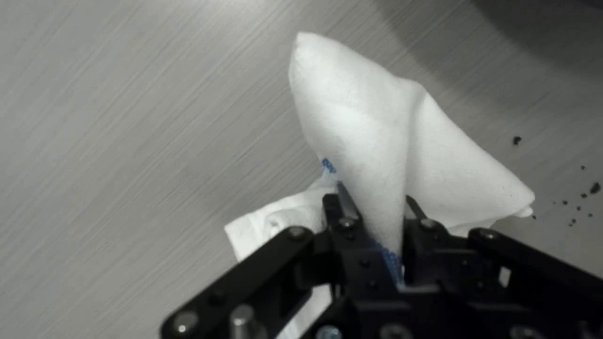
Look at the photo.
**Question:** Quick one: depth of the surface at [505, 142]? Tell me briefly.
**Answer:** The surface at [505, 142] has a depth from the camera of 249 millimeters.

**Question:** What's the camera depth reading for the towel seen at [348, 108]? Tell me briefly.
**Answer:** The camera sees the towel seen at [348, 108] at a depth of 143 millimeters.

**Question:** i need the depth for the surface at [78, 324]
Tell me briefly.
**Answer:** The range from the camera to the surface at [78, 324] is 325 millimeters.

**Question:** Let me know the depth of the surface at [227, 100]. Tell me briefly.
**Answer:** The camera is separated from the surface at [227, 100] by 258 millimeters.

